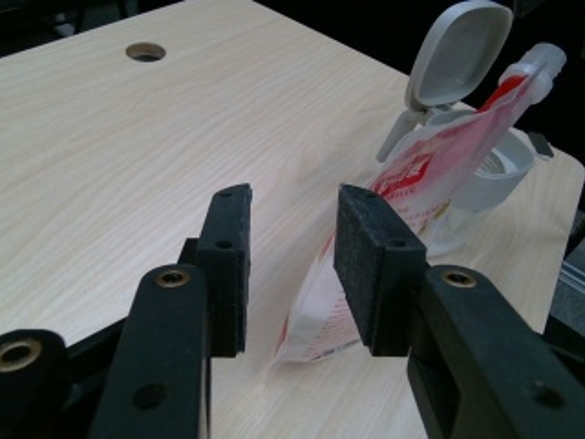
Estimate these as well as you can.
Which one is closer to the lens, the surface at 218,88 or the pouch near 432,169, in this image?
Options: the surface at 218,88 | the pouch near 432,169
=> the pouch near 432,169
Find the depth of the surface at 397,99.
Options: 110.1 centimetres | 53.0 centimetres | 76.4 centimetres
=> 53.0 centimetres
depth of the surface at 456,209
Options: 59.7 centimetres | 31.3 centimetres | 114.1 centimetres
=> 31.3 centimetres
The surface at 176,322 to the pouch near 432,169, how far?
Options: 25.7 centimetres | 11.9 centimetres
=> 11.9 centimetres
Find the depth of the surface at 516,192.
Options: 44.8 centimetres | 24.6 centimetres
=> 44.8 centimetres
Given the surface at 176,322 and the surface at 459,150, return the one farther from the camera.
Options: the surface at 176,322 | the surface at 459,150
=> the surface at 459,150
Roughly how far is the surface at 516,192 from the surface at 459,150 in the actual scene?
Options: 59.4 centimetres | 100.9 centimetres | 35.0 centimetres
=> 35.0 centimetres
